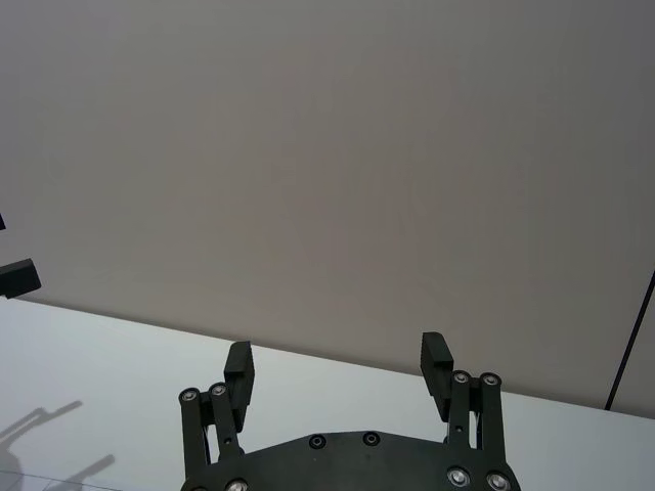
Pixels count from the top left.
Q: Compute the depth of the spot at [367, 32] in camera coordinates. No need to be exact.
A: 35 cm
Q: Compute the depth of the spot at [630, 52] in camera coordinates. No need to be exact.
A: 32 cm
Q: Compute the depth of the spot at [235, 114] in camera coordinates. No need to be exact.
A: 39 cm
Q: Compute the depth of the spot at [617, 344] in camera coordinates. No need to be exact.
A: 40 cm
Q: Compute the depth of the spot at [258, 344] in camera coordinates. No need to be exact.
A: 48 cm
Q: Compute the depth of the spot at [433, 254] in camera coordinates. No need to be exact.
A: 40 cm
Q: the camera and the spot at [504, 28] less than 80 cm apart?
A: Yep
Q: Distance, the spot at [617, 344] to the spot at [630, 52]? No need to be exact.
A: 27 cm
